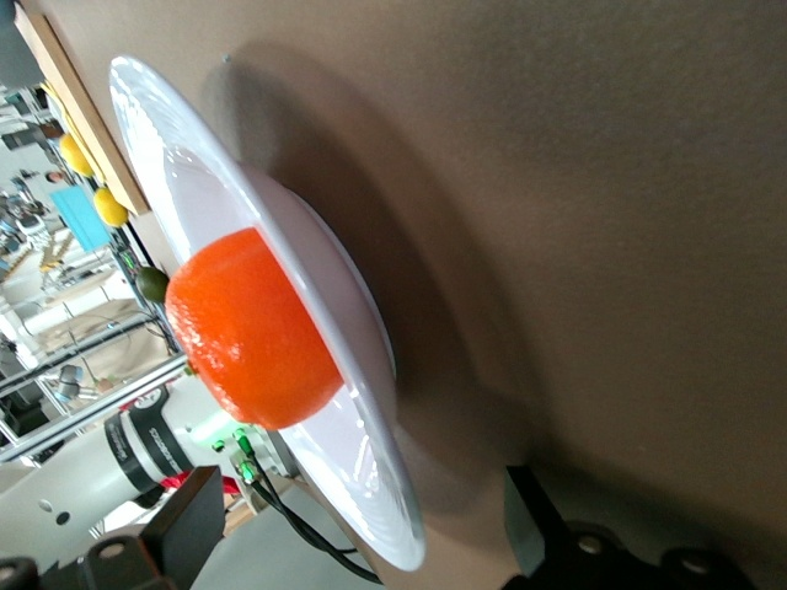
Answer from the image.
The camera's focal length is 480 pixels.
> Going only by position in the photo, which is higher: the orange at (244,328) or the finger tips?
the orange at (244,328)
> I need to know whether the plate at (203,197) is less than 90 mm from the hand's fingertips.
no
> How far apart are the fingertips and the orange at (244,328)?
64 mm
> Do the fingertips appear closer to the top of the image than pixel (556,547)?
yes
